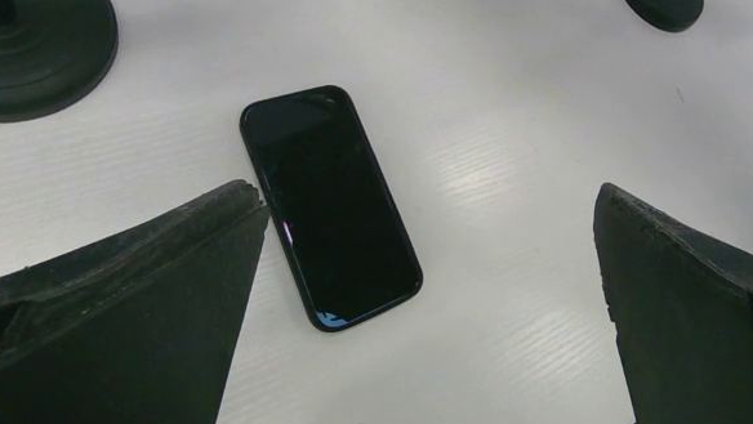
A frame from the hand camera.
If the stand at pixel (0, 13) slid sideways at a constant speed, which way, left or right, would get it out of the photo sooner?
left
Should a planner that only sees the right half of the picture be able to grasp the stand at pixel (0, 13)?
no
